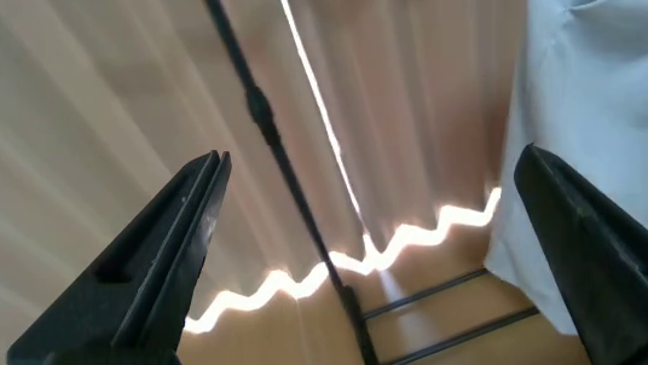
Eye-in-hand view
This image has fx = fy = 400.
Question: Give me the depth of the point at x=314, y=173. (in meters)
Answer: around 1.055 m

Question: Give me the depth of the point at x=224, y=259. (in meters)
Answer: around 1.195 m

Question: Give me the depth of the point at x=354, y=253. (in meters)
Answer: around 1.256 m

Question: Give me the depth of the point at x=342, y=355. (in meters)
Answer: around 1.101 m

